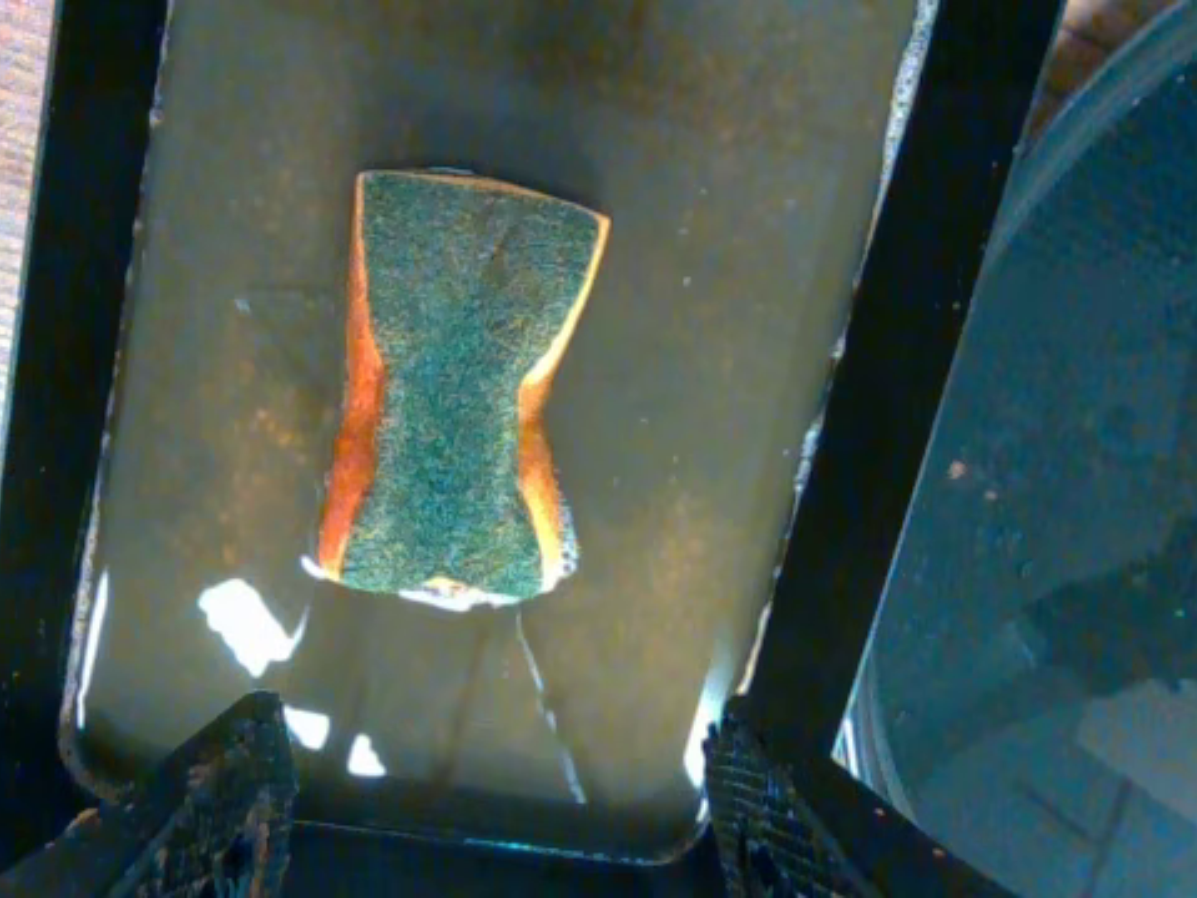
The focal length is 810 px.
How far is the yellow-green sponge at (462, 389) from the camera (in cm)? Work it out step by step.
True size ≈ 9.3 cm
Opposite edges: (432, 604), (492, 179)
Apparent size = √((492 − 432)² + (604 − 179)²) = 429 px
Distance from the camera = focal length × true size / apparent size = 810 × 9.3 / 429 = 17.6 cm
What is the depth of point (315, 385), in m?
0.20
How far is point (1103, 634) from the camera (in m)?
0.24
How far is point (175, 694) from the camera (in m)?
0.20
